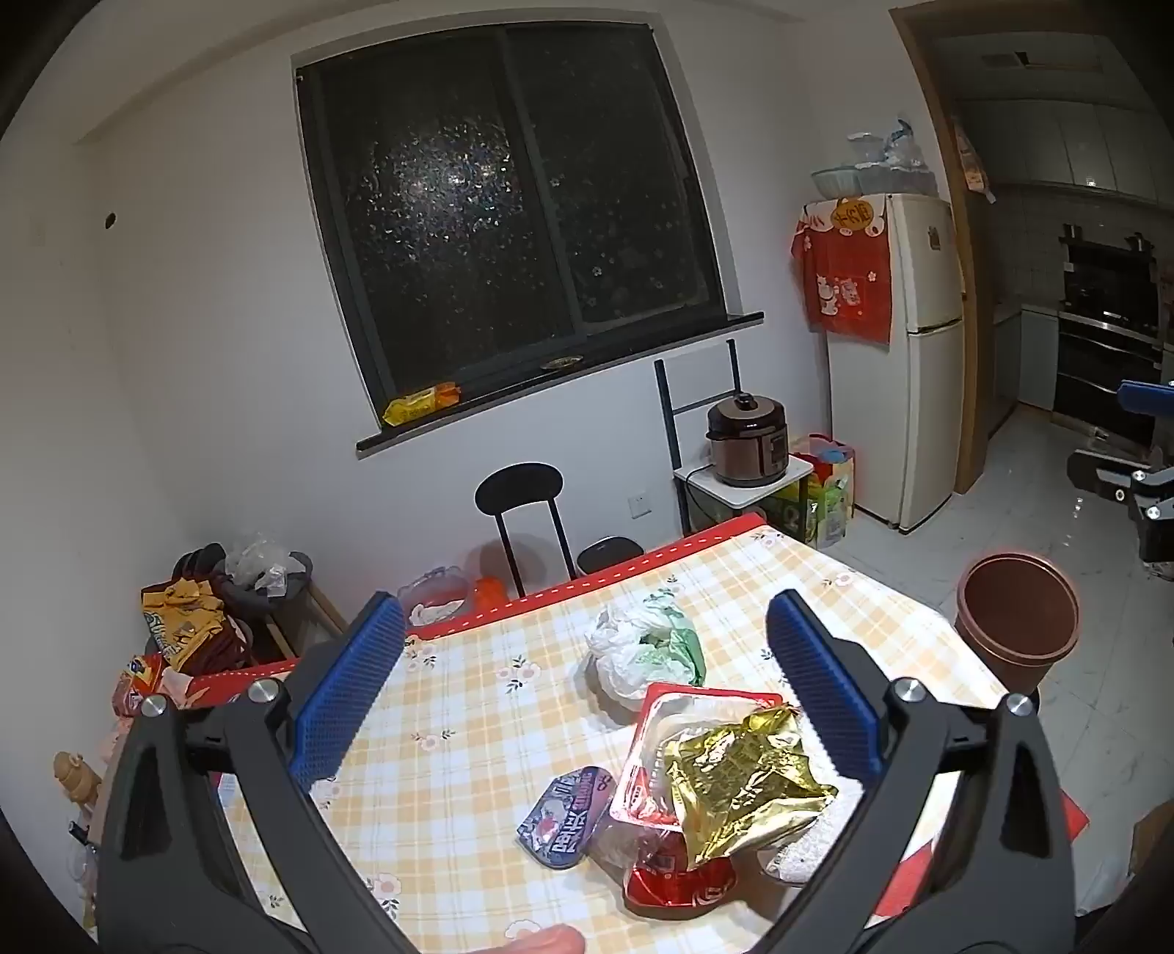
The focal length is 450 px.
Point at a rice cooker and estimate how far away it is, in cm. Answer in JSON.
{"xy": [748, 425], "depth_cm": 136.6}
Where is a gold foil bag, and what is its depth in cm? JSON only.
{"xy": [743, 787], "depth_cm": 25.4}
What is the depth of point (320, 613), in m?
1.30
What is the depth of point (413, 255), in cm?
127.2
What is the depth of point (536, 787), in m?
0.43
